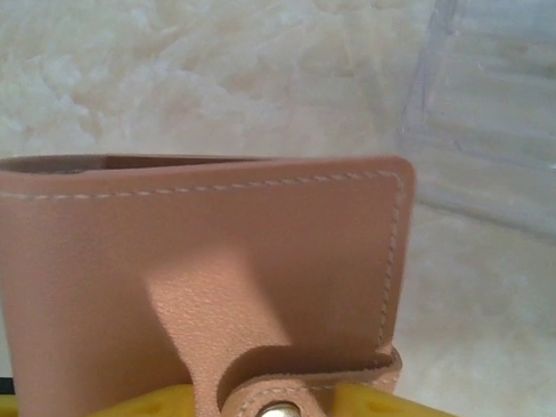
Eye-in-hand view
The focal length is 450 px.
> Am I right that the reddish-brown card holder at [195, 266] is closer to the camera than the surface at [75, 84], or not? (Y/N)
Y
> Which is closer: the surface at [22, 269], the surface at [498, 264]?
The surface at [22, 269]
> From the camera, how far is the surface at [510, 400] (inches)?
7.5 inches
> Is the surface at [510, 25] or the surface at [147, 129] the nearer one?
The surface at [510, 25]
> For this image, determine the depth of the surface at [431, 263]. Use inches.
8.6 inches
